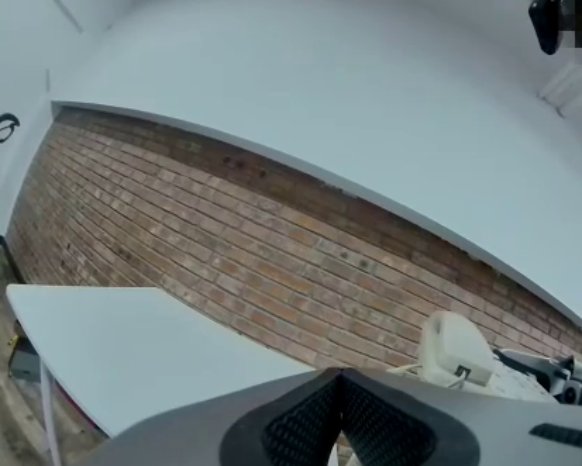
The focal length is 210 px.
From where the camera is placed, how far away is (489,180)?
61.5 centimetres

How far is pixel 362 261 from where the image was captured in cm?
76.2

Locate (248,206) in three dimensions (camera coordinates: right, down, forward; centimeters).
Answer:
(-17.1, -10.9, 87.9)

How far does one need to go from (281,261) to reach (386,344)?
20.37 inches

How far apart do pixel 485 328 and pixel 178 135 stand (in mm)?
1705

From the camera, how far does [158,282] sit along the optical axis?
85.9 centimetres

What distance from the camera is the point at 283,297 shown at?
2.530ft

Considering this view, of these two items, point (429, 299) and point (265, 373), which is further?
point (429, 299)

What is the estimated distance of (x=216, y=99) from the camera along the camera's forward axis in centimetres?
86.1

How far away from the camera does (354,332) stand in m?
0.702

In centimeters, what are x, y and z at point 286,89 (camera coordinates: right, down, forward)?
(-3.7, -59.0, 82.0)

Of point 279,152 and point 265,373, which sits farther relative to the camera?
point 279,152

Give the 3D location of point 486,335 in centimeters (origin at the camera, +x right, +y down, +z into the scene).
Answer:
(83.1, 42.7, 60.1)

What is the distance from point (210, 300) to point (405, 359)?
2.622ft

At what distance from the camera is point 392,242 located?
2.500ft

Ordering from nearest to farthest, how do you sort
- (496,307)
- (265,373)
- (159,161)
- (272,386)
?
(272,386) → (265,373) → (496,307) → (159,161)

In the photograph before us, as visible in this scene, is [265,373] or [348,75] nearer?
[265,373]

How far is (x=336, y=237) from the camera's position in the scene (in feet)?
2.620

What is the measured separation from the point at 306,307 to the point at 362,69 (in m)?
1.030

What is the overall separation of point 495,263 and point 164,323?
3.960 ft

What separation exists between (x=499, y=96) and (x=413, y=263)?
998 mm

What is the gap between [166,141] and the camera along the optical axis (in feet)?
3.385

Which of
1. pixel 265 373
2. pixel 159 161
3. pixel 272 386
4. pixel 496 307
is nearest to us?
pixel 272 386
